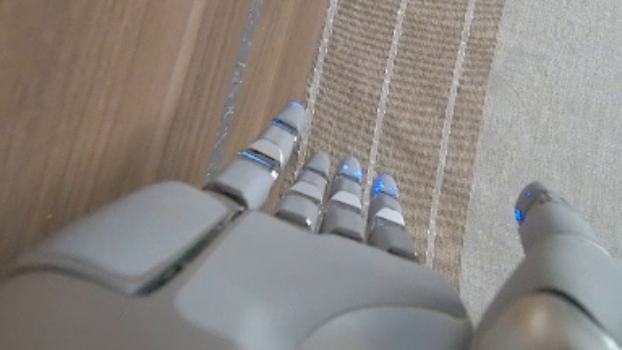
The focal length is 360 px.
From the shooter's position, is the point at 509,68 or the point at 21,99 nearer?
the point at 21,99

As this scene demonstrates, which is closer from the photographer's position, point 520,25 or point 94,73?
point 94,73

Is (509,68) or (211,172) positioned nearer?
(211,172)

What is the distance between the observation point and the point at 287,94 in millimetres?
453

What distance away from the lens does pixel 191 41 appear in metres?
0.224

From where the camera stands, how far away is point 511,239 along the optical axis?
0.518 m

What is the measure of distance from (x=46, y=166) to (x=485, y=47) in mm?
555

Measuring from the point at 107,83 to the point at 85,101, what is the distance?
0.013 m

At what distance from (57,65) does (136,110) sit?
49 mm

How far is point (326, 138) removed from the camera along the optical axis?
21.60 inches

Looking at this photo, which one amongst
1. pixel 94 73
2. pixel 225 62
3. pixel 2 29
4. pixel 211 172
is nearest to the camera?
pixel 2 29

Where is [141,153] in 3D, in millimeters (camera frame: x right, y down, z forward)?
(-86, -12, 210)

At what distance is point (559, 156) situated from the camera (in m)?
0.510

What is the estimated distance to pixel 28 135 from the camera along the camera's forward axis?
14.7 cm

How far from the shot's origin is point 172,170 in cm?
24.6

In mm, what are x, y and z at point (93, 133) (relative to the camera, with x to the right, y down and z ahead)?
(-90, -17, 174)

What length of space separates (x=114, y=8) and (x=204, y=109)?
0.102 meters

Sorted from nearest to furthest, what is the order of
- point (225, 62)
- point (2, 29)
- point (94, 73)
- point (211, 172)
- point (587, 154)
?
point (2, 29), point (94, 73), point (225, 62), point (211, 172), point (587, 154)

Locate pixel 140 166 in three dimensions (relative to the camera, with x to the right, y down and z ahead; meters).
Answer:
(-0.087, -0.005, 0.212)

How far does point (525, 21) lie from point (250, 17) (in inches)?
18.36

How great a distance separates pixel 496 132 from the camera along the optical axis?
0.522 metres

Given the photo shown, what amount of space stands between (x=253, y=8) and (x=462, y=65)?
37.0 centimetres

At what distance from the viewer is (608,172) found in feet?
1.643
